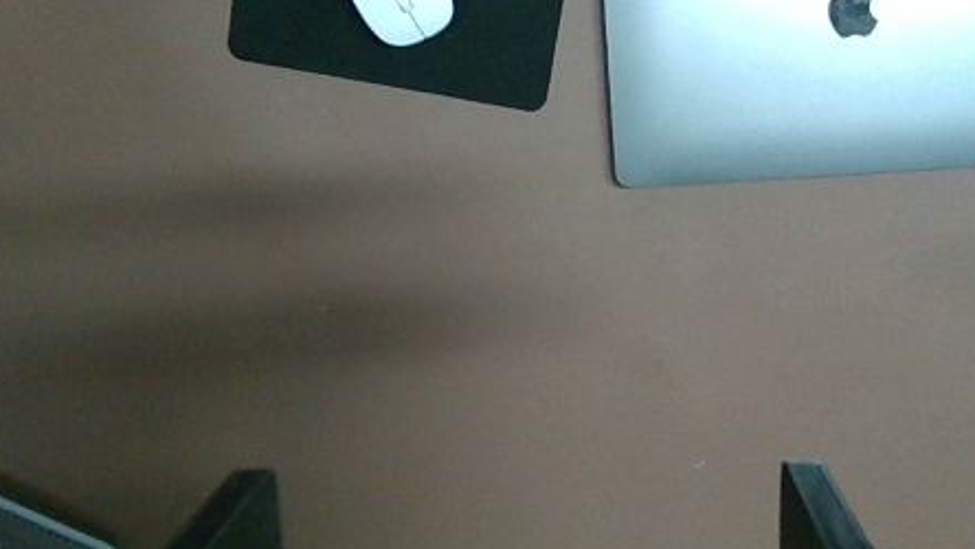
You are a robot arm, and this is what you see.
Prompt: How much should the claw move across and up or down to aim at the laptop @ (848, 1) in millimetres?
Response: 171 mm to the right / 130 mm up.

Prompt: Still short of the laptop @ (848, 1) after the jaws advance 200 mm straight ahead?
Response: Yep.

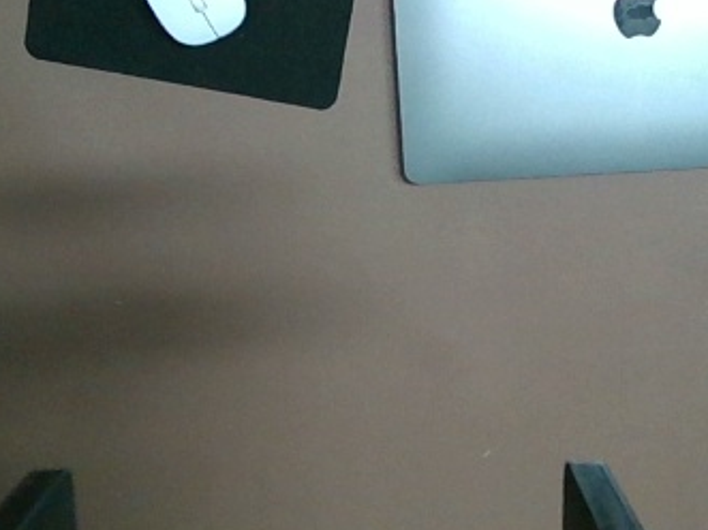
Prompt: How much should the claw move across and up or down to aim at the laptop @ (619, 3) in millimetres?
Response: 163 mm to the right / 137 mm up.

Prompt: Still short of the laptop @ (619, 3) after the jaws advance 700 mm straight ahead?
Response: Nope.

